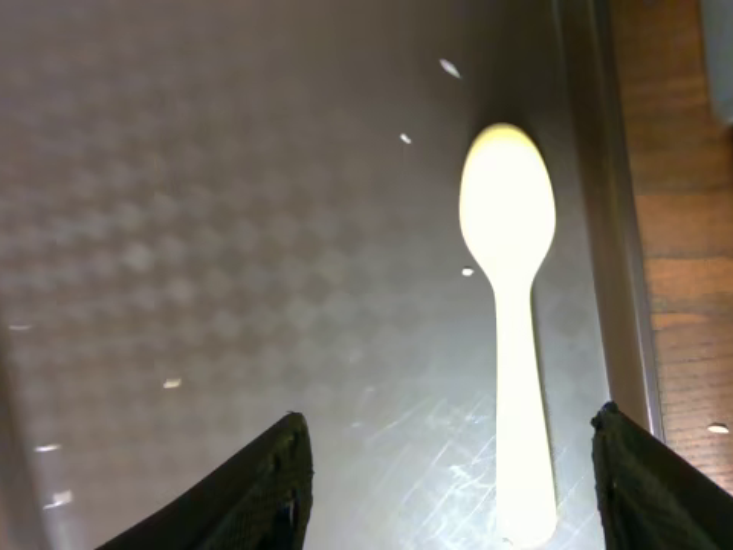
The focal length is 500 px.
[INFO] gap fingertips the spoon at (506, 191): 11cm
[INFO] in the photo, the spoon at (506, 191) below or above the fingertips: above
